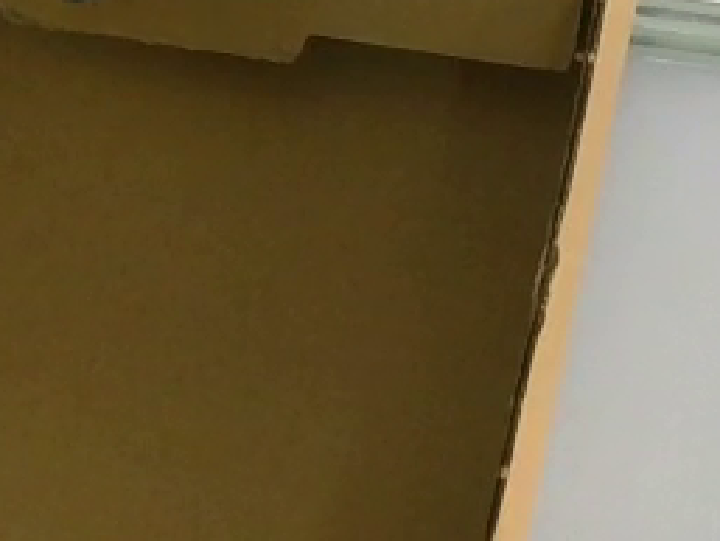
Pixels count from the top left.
(1) Looking at this photo, would you say the surface at column 575, row 472 is nearer to the camera than the surface at column 379, row 163? Return a boolean.
Solution: False
(2) How far is the surface at column 138, row 158 from me, looking through this camera? (in mm) Roughly is fine.
Solution: About 201 mm.
(3) Along the viewing direction, how far away is the surface at column 68, row 91? (in mm) Roughly is fine.
Solution: About 204 mm.
